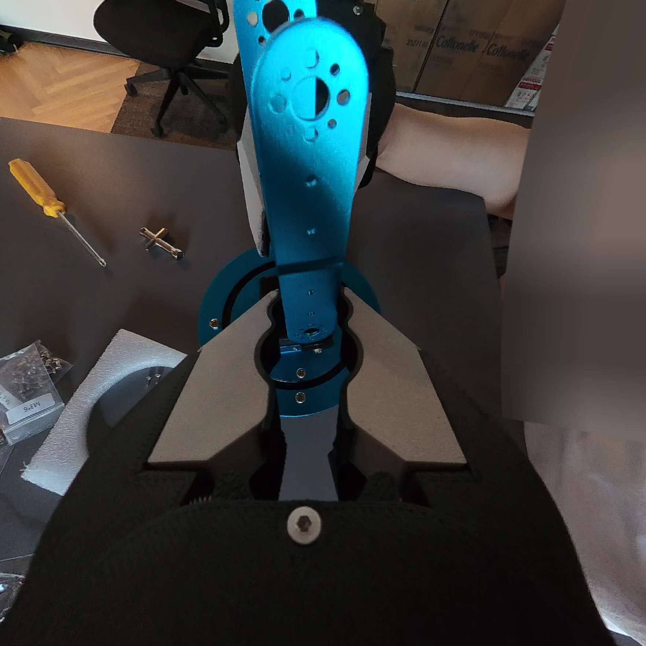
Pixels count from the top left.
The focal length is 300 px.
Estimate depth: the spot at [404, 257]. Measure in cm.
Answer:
31.5
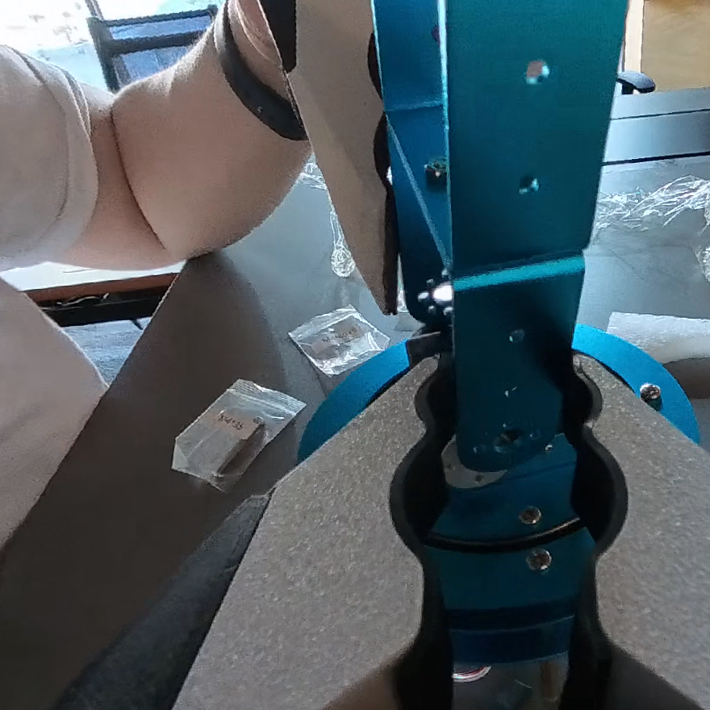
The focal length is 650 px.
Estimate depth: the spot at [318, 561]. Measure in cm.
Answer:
8.5
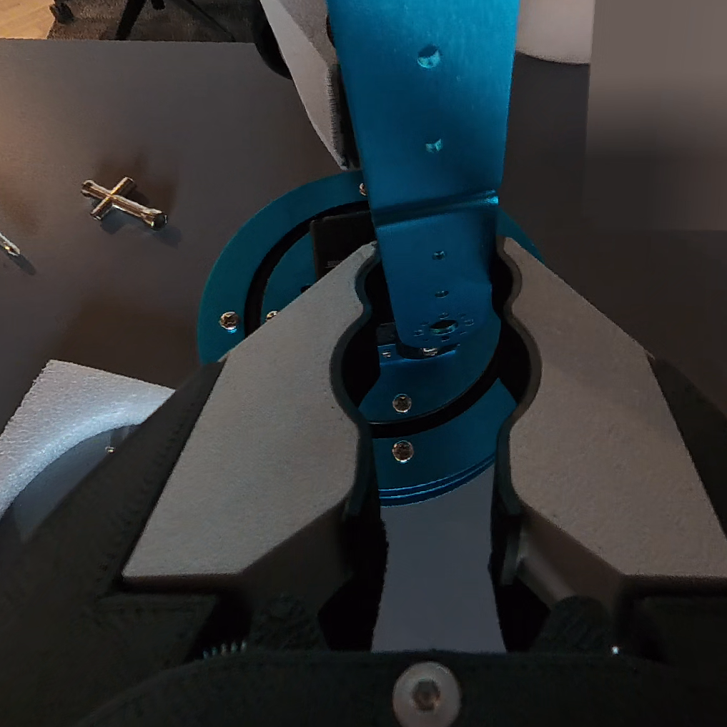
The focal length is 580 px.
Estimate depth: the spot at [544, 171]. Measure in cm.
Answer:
30.8
